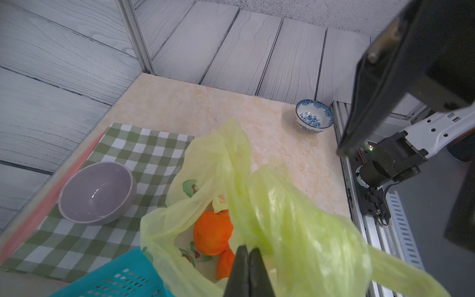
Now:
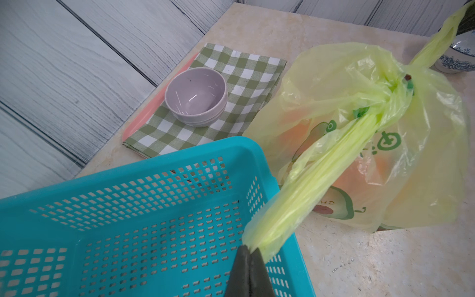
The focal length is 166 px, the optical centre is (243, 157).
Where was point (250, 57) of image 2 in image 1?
[160, 135]
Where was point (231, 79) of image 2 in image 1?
[142, 158]
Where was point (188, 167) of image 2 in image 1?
[89, 293]
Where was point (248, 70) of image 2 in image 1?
[159, 147]
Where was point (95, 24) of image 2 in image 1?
out of view
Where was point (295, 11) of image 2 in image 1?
[200, 82]
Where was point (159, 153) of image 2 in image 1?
[58, 266]
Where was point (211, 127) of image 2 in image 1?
[124, 215]
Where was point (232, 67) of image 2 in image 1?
[143, 146]
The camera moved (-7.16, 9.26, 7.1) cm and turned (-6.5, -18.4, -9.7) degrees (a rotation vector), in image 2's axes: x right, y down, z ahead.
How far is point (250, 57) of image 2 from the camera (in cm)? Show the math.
Match in image 1: (160, 135)
Lens distortion: small, but non-square pixels can throw off triangulation
Depth ~ 39.5 cm
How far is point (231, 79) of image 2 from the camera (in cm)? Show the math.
Match in image 1: (142, 158)
Lens distortion: small, but non-square pixels can throw off triangulation
Depth ~ 38.7 cm
